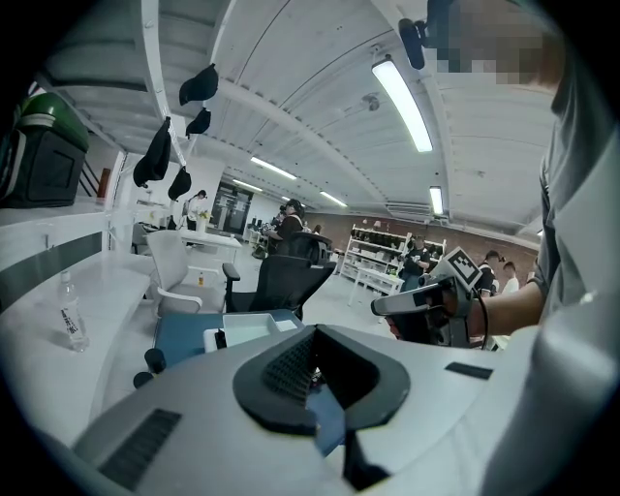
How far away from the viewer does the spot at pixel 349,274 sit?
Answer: About 4.55 m.
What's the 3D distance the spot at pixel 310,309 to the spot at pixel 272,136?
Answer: 3.41 m or so.
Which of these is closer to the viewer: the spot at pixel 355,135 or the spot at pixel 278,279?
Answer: The spot at pixel 278,279 is the nearer one.
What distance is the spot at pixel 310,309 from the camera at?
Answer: It's 2.27 m away.
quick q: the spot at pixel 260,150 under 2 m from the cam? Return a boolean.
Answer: false
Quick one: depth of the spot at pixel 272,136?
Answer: Maybe 2.50 m.
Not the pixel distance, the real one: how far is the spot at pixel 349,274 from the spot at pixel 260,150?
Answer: About 4.37 m.
